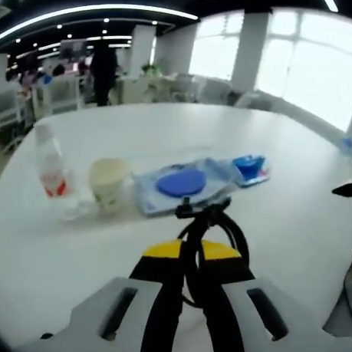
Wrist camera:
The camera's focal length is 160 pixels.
Prompt: Estimate the distance between the camera and the blue disc at (182, 183). Measure in m. Leave out the unit.
Response: 0.34

Prompt: How distant is pixel (257, 56) from pixel (275, 88) in m? Leave out the unit.
Response: 0.73

Prompt: What's the depth of pixel (275, 88) in this frame in m? Leave out the unit.
Response: 1.96

Prompt: Give the depth of pixel (228, 100) relative to the camera. Measure in m. Leave out the unit.
Response: 2.36

Prompt: Which is nearer to the camera, would you say: pixel (80, 146) or pixel (183, 94)?
Response: pixel (80, 146)

